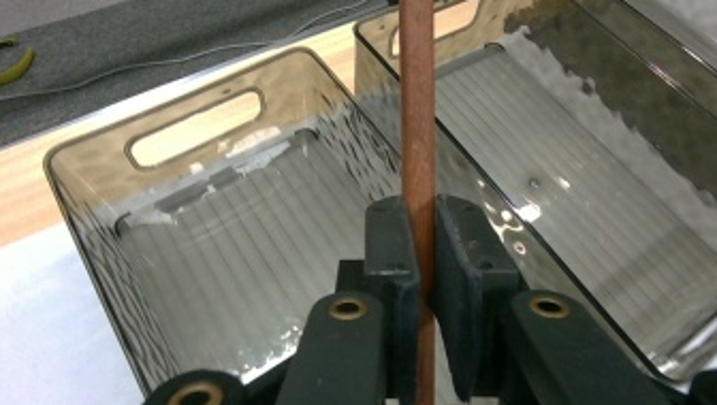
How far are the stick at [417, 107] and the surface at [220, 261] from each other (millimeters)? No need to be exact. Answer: 229 millimeters
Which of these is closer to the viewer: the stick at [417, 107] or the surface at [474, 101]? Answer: The stick at [417, 107]
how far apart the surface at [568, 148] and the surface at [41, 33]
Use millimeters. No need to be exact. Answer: 1529 millimeters
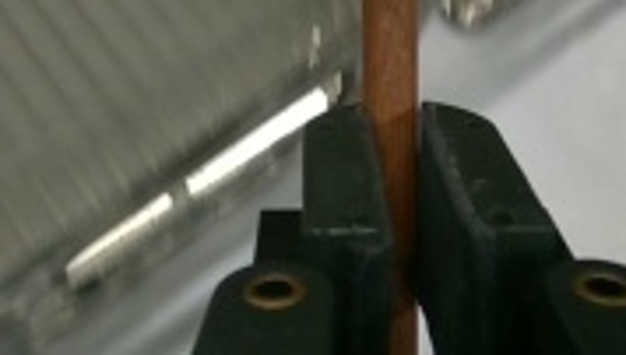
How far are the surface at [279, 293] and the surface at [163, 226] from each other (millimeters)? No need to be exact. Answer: 126 millimeters
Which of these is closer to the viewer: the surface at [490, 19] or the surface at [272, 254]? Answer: The surface at [272, 254]
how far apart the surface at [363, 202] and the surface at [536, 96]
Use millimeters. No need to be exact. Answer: 188 millimeters
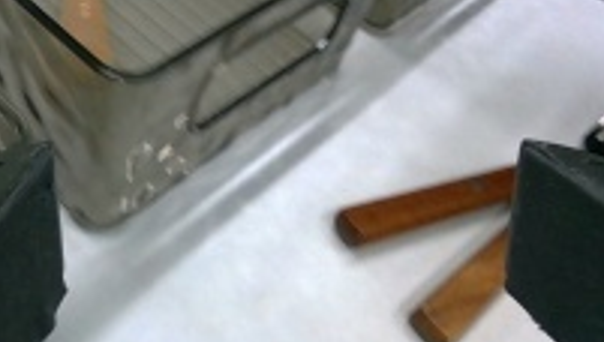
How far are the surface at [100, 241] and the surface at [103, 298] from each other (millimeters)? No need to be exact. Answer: 21 millimeters
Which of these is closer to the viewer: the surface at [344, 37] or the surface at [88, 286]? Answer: The surface at [88, 286]
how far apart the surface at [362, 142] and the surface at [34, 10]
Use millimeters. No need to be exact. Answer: 156 millimeters
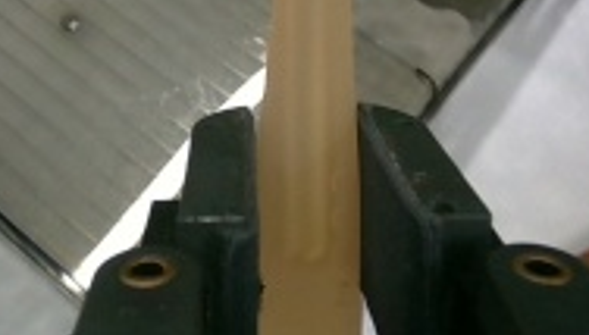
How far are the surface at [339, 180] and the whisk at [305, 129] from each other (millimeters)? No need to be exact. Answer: 8 millimeters
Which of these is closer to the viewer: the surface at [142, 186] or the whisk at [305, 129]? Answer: The whisk at [305, 129]
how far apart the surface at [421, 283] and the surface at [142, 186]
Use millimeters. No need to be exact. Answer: 177 millimeters
